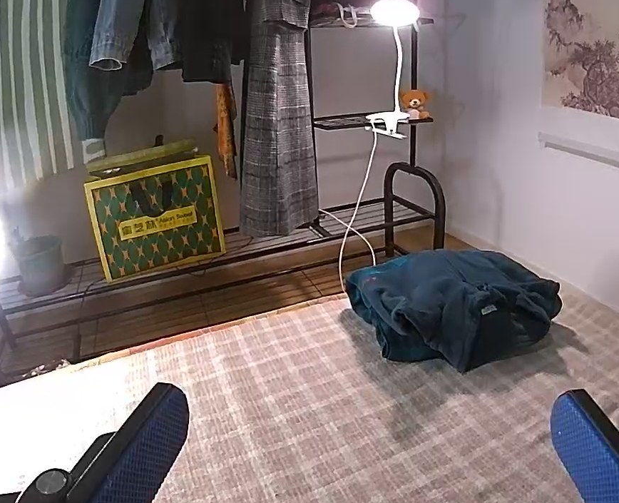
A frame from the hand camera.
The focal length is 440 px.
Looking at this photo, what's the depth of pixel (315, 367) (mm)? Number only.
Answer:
596
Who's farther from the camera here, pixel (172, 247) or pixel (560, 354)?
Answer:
pixel (172, 247)
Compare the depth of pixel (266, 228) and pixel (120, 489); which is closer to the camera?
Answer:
pixel (120, 489)
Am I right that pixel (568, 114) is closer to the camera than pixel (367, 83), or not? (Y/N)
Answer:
Y
